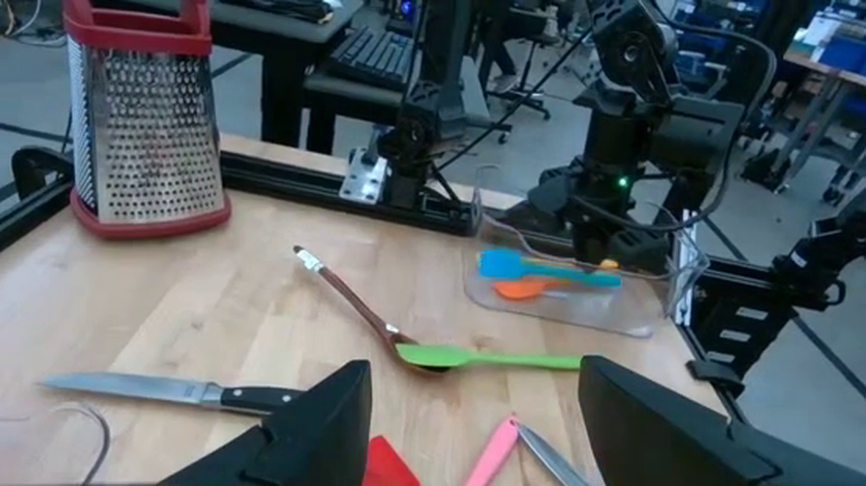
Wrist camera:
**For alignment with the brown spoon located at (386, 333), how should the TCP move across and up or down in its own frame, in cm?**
left: 4.7 centimetres and down: 14.8 centimetres

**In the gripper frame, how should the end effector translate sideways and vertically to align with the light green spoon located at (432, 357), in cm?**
left: 0.5 centimetres and down: 15.8 centimetres

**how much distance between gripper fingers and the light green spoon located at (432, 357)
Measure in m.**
approximately 0.346 metres

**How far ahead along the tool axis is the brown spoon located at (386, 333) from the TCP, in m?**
approximately 0.335 metres

